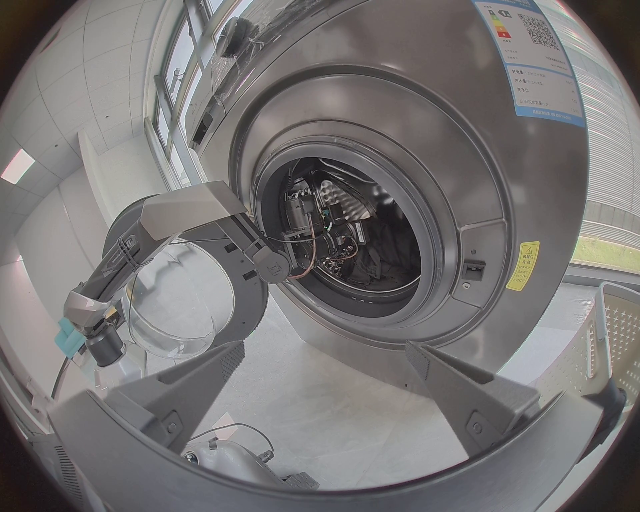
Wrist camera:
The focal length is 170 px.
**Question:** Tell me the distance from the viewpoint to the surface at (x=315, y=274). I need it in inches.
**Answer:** approximately 16.3 in

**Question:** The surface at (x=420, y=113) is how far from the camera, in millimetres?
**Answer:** approximately 94 mm

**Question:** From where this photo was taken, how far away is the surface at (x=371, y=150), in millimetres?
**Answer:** approximately 137 mm

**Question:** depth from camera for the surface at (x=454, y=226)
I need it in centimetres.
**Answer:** approximately 13.2 cm

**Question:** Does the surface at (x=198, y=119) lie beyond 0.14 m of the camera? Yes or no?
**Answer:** yes

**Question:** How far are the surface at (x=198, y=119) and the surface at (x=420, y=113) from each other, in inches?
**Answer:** approximately 14.4 in

